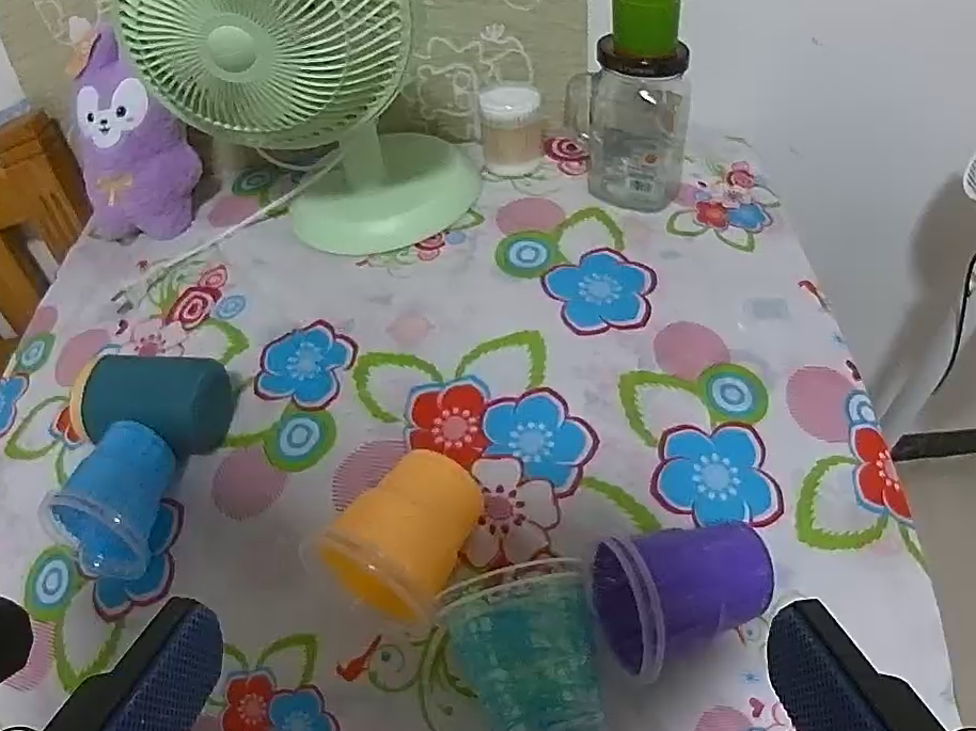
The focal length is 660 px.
### To stop the orange cup at [394, 542] from being pushed sideways into the blue cup at [104, 508], which side of the orange cup at [394, 542] should a stopper go on, right or left, as the camera sees it?
Options: right | left
left

### If something were placed exactly halfway between the purple cup at [667, 590] and the orange cup at [394, 542], would it appear to the right of the purple cup at [667, 590]?
Options: yes | no
no

### If x increases rightward in the image, is the image x of the blue cup at [104, 508] minus the image x of the purple cup at [667, 590] positive or negative?
Options: negative | positive
negative

